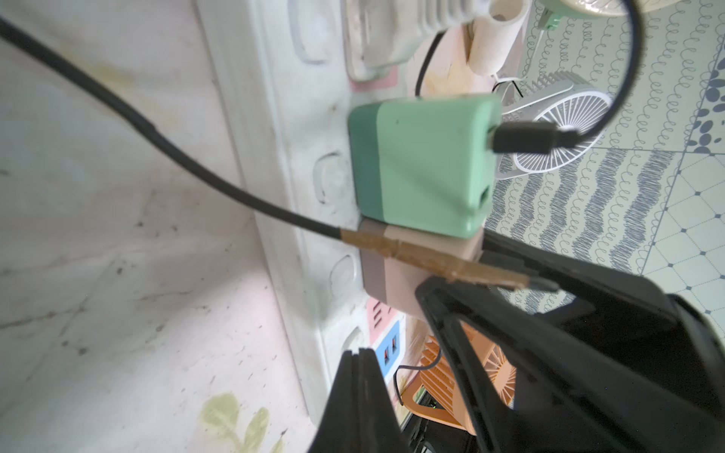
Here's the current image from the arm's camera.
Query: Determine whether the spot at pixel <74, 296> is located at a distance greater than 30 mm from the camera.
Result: yes
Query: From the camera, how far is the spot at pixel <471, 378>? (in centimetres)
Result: 10.7
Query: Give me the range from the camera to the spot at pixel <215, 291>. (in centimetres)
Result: 9.5
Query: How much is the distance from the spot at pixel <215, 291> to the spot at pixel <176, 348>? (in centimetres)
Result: 2.1
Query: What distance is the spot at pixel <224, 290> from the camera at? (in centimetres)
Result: 9.8
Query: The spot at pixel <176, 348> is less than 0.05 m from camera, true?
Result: no
